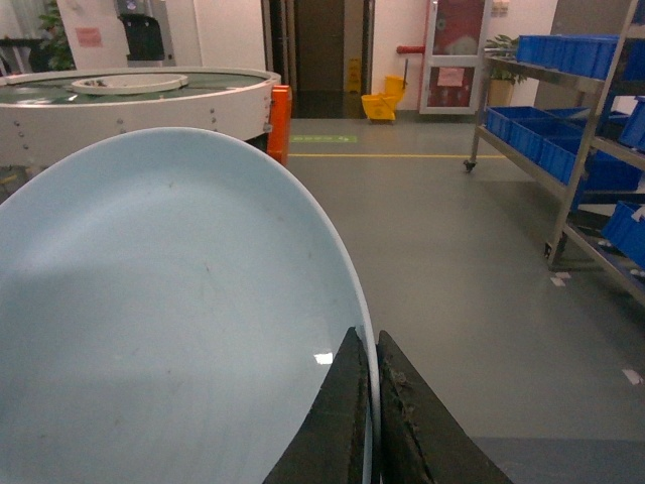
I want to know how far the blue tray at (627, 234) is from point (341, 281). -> 2.00 m
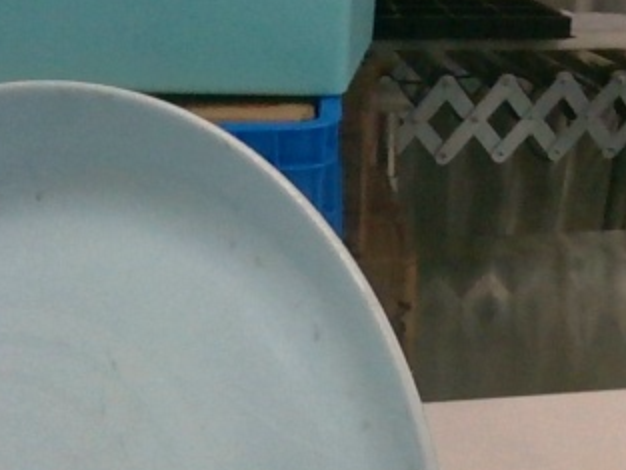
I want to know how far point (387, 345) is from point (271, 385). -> 0.03 m
